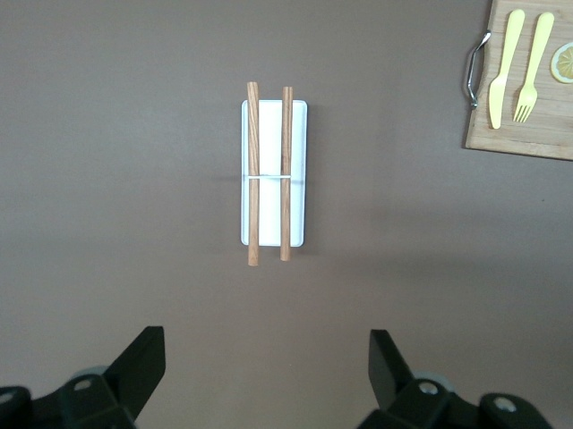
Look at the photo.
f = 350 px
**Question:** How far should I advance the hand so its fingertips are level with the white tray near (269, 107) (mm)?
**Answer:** Roughly 393 mm.

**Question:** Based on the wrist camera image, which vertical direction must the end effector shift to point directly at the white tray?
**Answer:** Up.

